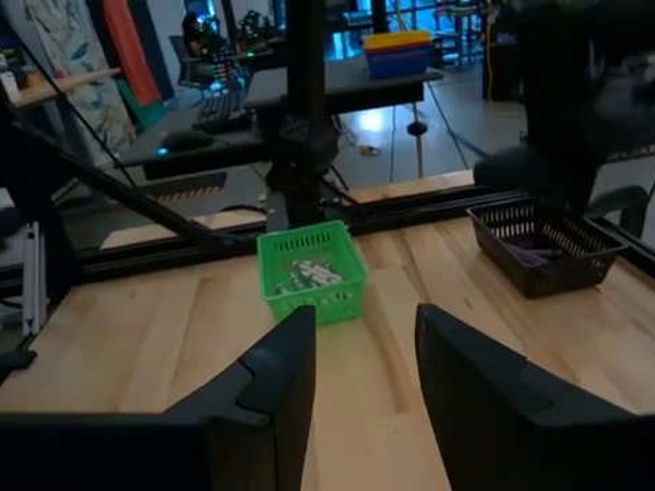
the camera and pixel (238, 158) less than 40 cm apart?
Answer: no
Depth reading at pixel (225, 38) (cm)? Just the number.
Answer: 473.2
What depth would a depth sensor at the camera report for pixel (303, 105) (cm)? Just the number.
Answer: 56.6
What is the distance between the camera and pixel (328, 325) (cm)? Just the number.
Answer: 49.1
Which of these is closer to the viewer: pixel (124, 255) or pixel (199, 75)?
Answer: pixel (124, 255)
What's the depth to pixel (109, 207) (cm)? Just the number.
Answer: 338.6
